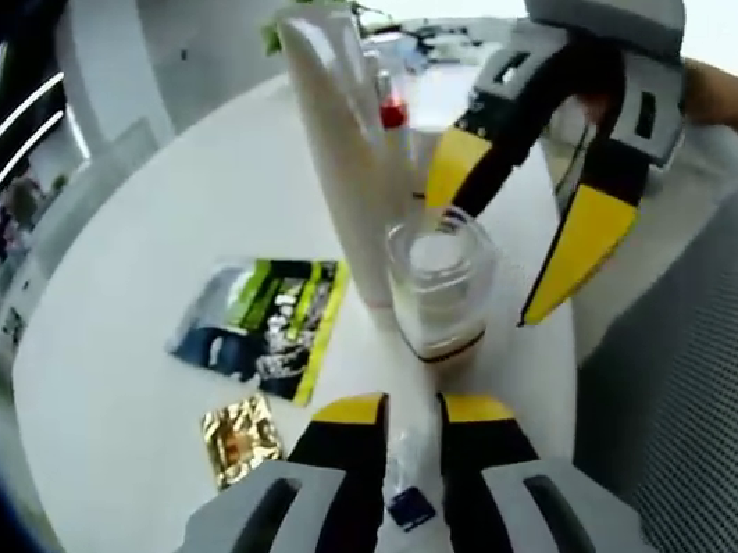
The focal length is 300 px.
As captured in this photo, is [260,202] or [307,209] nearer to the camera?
[307,209]

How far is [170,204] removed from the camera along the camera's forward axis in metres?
0.42

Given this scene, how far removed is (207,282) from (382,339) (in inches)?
7.53

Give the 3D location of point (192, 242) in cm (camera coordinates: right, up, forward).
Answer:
(-22.4, 4.0, 32.2)

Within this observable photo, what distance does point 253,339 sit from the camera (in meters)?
0.21

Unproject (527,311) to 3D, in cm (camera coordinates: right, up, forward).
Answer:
(4.6, -1.1, 7.7)

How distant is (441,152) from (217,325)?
0.725 ft

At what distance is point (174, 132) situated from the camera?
7.560 ft

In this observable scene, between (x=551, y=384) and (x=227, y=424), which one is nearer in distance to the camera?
(x=551, y=384)

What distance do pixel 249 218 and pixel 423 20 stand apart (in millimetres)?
1666

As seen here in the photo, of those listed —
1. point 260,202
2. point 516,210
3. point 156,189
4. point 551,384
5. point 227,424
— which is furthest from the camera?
point 156,189

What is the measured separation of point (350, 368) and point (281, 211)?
0.674ft

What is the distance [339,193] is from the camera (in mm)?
111

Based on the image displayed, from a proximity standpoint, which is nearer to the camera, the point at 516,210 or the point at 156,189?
the point at 516,210

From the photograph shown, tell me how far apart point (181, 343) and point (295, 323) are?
11.9cm

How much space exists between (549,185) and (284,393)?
31.8 centimetres

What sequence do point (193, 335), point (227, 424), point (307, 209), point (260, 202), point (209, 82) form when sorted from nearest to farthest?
point (227, 424) < point (193, 335) < point (307, 209) < point (260, 202) < point (209, 82)

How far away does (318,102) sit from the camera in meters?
0.08

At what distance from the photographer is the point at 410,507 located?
12.1 cm

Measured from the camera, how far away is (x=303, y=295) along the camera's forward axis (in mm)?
231

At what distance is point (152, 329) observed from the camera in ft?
0.80

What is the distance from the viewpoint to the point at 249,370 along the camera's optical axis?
0.20 meters

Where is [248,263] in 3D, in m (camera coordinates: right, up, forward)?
(-0.118, 0.012, 0.271)
